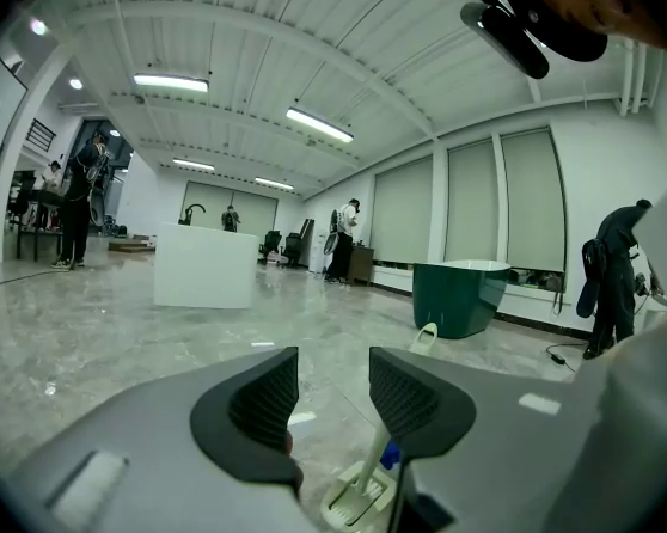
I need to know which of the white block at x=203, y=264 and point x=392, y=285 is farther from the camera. point x=392, y=285
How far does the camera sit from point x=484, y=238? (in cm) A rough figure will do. 200 cm
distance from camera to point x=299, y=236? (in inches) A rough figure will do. 217 in
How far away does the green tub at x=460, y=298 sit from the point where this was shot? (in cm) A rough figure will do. 102 cm
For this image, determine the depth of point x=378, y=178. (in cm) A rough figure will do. 375 cm
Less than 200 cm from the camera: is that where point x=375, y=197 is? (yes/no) no
